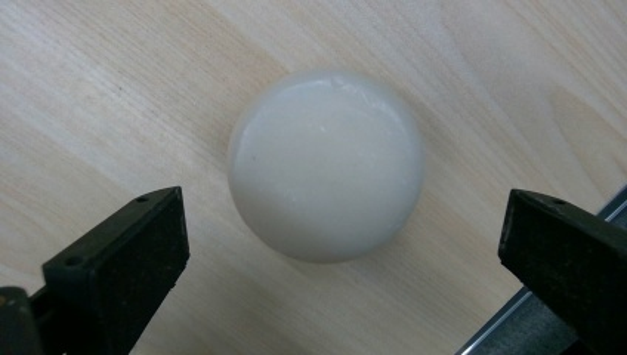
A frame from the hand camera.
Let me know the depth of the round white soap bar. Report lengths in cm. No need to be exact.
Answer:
10 cm
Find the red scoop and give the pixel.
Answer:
not in frame
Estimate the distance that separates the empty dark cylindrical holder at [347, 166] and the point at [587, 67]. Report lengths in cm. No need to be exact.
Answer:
not found
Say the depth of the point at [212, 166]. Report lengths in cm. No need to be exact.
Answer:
13 cm
